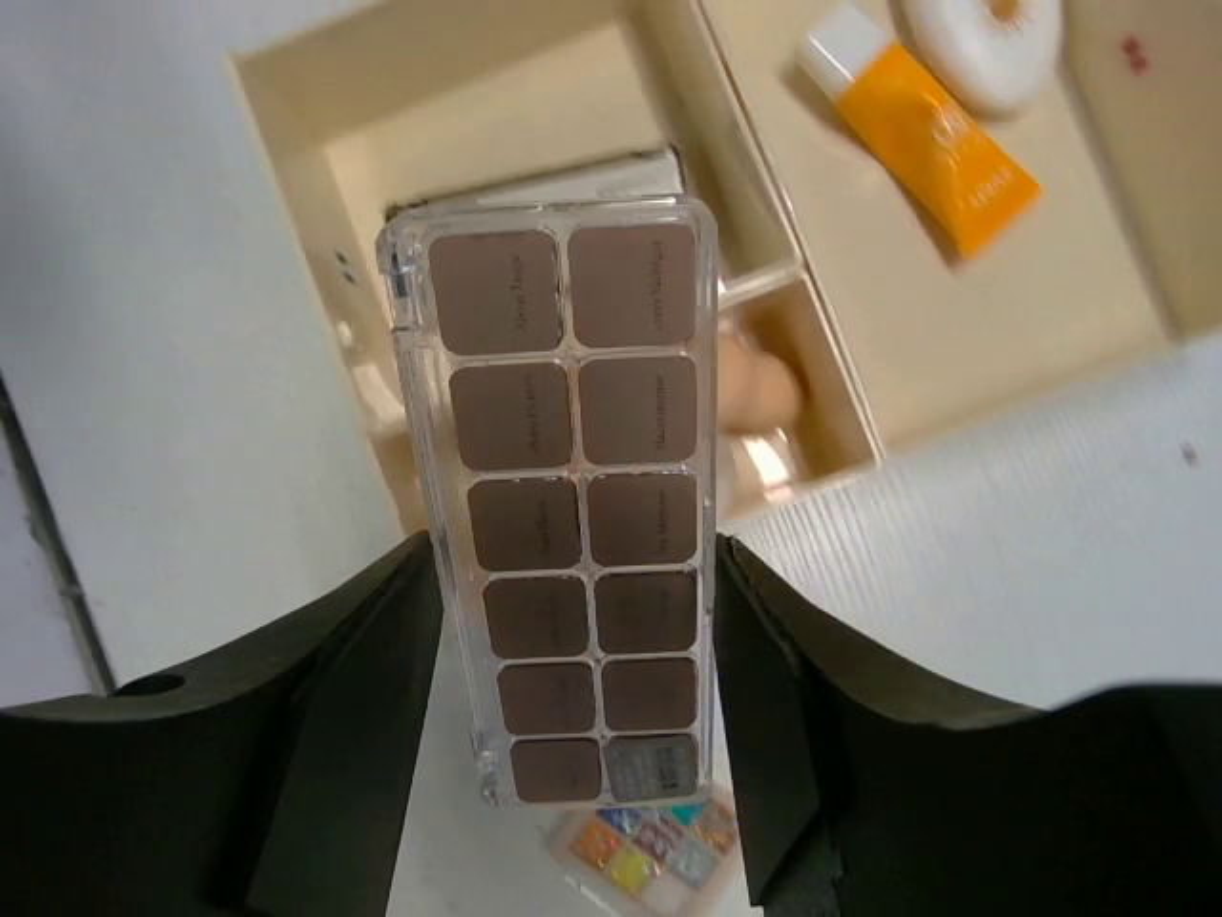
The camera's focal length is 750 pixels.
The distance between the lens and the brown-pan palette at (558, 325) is five inches.
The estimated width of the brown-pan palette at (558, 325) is two inches.
